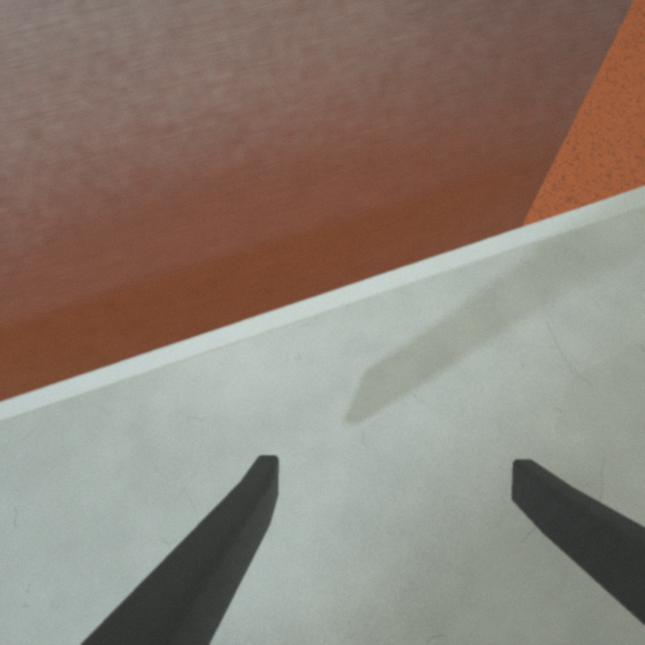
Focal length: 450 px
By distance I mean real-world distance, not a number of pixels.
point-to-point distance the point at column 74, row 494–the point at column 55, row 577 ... 1.0 inches
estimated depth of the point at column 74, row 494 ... 6.4 inches
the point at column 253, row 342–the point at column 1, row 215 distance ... 18.3 inches
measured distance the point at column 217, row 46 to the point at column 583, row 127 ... 60.1 inches
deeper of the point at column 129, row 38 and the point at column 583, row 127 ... The point at column 583, row 127
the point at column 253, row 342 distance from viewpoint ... 7.5 inches
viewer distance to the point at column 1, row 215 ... 19.7 inches
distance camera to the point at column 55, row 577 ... 5.9 inches
